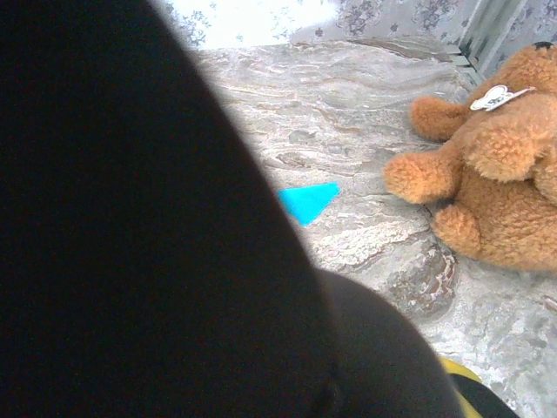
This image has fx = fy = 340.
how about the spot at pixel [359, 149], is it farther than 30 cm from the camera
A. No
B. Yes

B

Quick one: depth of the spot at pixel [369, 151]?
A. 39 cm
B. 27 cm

A

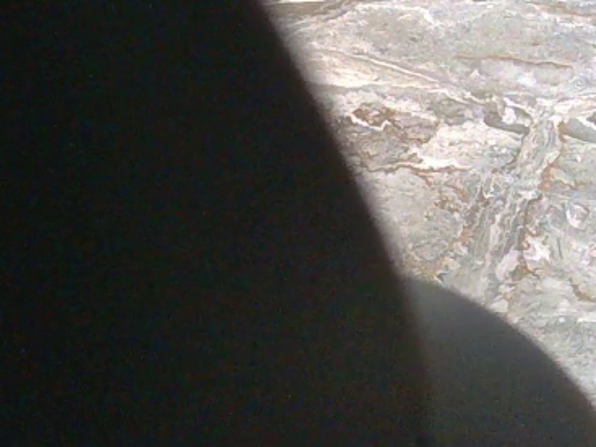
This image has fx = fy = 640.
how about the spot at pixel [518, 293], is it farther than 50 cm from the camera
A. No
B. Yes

A

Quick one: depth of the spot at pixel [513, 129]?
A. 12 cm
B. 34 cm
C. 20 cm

B

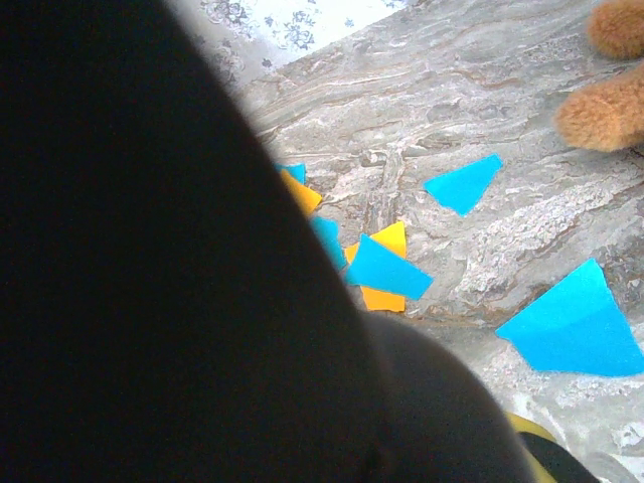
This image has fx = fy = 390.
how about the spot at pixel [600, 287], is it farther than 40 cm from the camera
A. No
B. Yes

A

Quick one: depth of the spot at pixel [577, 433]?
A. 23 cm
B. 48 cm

A

